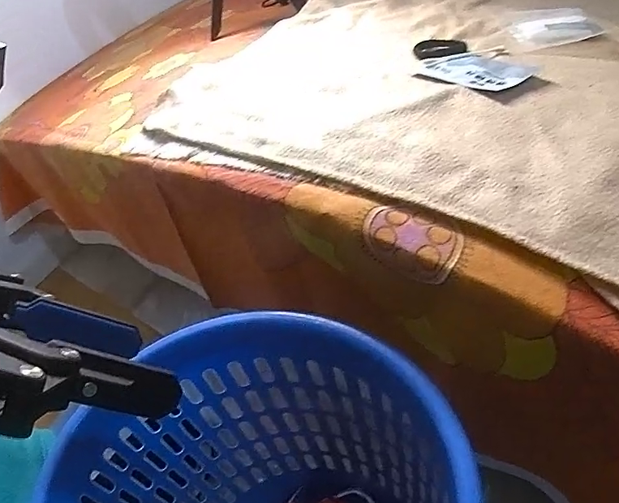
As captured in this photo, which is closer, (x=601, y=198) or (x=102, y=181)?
(x=601, y=198)

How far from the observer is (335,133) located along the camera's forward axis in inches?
12.27

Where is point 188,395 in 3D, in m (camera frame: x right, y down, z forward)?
(-0.081, 0.094, 0.317)

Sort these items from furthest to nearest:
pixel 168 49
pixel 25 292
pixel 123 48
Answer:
pixel 123 48 > pixel 168 49 > pixel 25 292

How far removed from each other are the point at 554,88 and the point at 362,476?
1.113 ft

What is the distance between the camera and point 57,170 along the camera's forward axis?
55.6 cm

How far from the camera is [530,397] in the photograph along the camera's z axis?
0.234m

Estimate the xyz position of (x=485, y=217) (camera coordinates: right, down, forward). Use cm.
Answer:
(8.4, -1.9, 23.3)

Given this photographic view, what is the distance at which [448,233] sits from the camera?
0.235 m

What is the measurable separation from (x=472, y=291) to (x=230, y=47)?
0.438m

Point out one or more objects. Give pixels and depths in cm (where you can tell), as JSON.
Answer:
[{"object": "clear packet", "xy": [556, 27]}, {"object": "white-and-blue sachet", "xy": [477, 73], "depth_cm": 32.5}, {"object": "black ring", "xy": [440, 47]}]

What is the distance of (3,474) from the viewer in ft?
1.071

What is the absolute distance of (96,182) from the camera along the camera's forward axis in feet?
1.605

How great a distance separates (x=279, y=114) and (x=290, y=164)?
0.065 m

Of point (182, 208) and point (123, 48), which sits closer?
point (182, 208)

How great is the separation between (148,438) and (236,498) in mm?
133

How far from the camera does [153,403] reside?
0.544ft

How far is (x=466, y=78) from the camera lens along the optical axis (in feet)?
1.053
